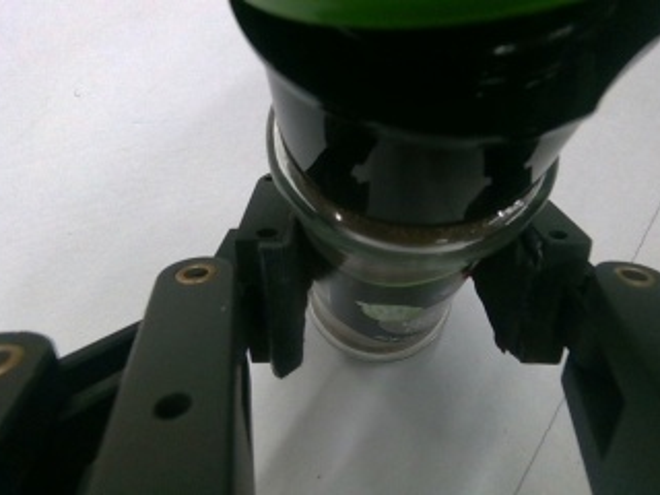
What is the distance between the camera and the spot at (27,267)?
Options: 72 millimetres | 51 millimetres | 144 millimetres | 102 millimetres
144 millimetres
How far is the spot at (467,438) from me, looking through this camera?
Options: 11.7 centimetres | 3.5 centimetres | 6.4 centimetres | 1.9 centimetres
11.7 centimetres
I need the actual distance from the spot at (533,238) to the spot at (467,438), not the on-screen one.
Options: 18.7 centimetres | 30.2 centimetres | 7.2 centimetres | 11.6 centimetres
7.2 centimetres
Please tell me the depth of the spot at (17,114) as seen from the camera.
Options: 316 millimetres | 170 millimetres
170 millimetres
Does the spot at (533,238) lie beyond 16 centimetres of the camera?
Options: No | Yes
No
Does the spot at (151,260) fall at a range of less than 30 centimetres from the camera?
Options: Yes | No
Yes
